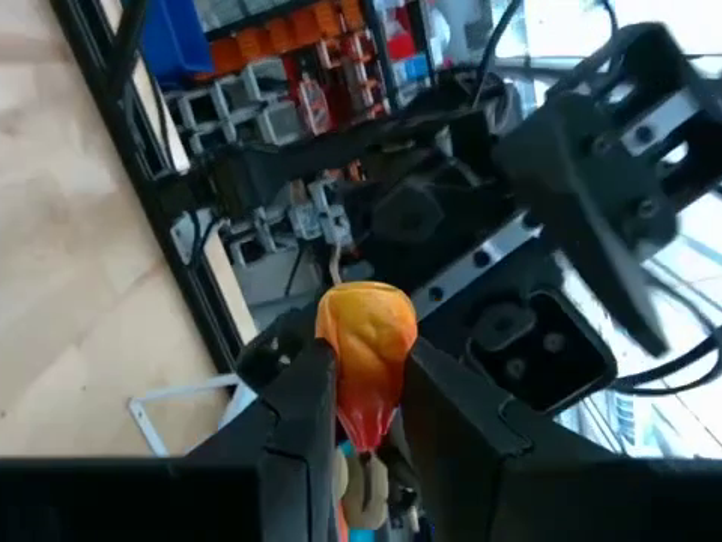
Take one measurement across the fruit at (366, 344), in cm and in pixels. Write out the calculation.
Actual span: about 3.7 cm
Edges: (366, 282), (366, 450)
Apparent span = 450 - 282 = 168 px
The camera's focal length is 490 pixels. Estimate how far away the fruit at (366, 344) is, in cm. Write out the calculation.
Distance from the camera = focal length * actual span / apparent span = 490 * 3.7 / 168 = 10.8 cm
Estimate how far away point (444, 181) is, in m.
0.177
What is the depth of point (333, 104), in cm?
233.9
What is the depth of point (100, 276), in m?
0.486
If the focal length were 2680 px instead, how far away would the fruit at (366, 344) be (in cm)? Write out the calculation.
Distance from the camera = focal length * actual span / apparent span = 2680 * 3.7 / 168 = 59.0 cm
